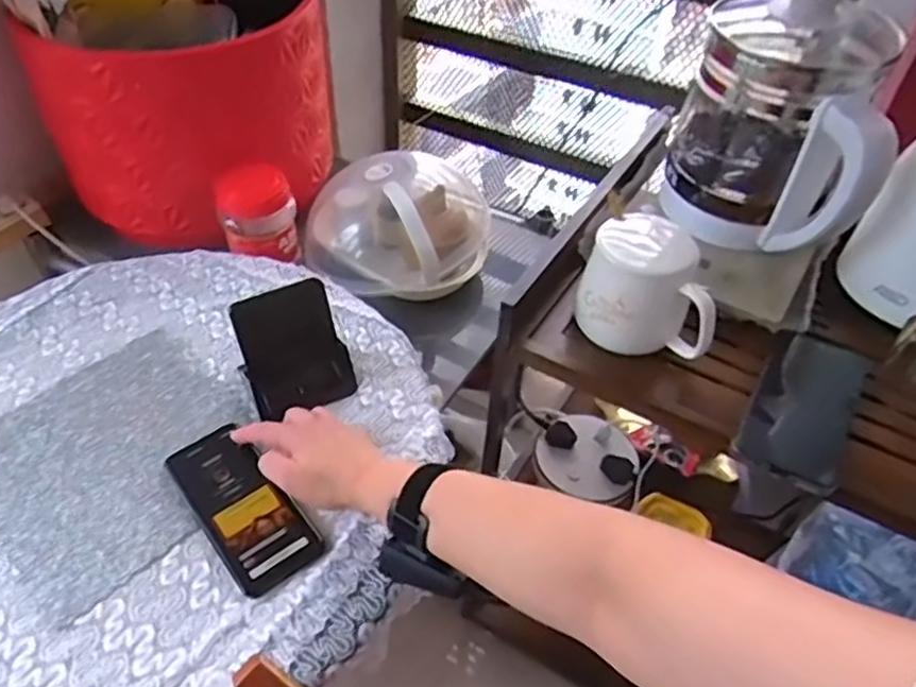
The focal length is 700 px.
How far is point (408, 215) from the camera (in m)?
0.869
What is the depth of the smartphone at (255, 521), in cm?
62.3
